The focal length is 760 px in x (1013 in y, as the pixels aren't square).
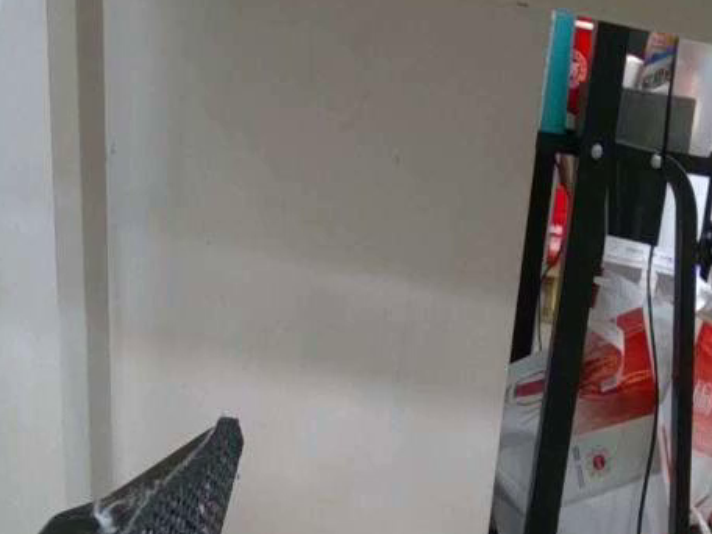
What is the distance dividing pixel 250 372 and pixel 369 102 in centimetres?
25.7

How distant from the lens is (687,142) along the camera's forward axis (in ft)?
3.186

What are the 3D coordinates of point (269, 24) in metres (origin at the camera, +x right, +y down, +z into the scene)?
(-0.082, -0.179, 0.802)

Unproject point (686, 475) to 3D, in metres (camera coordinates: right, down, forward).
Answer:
(0.435, 0.205, 0.942)

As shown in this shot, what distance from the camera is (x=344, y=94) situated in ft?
2.639

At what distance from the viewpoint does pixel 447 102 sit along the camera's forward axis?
2.604 ft

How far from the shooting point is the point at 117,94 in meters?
0.829

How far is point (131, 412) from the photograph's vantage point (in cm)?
88.3

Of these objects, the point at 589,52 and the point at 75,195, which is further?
the point at 589,52

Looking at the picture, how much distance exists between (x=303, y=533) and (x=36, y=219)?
15.11 inches

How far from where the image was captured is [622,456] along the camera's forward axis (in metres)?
0.980

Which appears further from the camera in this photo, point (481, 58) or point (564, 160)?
point (564, 160)

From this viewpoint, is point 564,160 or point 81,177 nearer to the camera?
point 81,177

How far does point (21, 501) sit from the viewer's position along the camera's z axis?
0.927 meters

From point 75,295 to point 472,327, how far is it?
0.396 meters

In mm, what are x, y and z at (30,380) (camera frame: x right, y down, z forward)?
(-359, 98, 901)

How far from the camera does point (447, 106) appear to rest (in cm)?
79.4

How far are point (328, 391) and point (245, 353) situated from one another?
3.74 inches

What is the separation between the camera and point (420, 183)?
0.810 m

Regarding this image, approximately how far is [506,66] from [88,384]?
47.7cm

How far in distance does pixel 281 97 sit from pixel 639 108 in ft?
1.515
